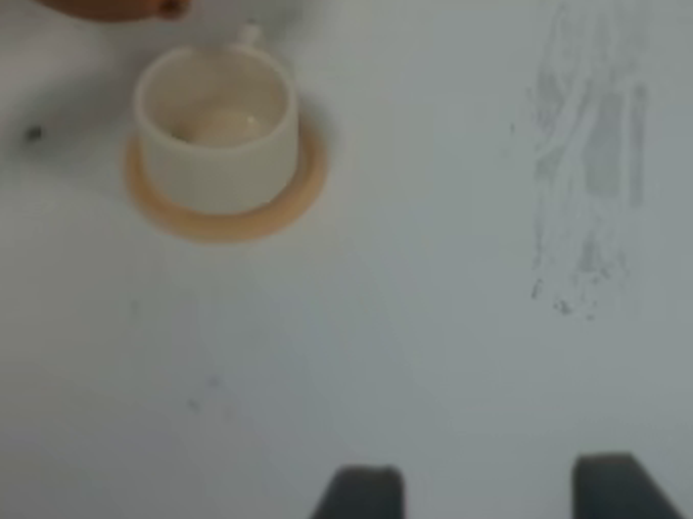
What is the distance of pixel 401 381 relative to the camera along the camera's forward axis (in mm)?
420

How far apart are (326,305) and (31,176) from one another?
0.123 meters

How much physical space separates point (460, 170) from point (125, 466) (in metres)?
0.170

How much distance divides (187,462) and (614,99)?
23.1 centimetres

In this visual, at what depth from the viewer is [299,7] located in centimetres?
53.3

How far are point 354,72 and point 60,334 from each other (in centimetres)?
16.3

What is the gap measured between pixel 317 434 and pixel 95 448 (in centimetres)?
7.0

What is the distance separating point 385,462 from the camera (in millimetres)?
401

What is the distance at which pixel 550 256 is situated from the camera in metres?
0.454

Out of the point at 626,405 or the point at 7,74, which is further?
the point at 7,74

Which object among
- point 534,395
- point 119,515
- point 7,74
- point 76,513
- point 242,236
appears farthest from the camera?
point 7,74

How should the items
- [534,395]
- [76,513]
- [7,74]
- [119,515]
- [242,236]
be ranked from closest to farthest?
[76,513] → [119,515] → [534,395] → [242,236] → [7,74]

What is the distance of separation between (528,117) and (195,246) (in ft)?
0.476

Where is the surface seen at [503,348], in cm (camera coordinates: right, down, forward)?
(5.4, 3.1, 42.9)

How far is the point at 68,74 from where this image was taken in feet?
1.654

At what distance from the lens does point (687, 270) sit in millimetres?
452

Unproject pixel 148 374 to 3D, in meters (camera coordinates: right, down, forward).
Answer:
(-0.065, 0.038, 0.420)

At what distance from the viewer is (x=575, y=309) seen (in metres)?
0.440

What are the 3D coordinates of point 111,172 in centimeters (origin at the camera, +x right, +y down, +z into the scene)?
(-8.8, -3.3, 47.4)

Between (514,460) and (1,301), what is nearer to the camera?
(514,460)

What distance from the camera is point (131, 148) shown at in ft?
1.554

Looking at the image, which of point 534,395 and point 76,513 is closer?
point 76,513

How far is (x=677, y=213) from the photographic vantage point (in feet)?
1.538
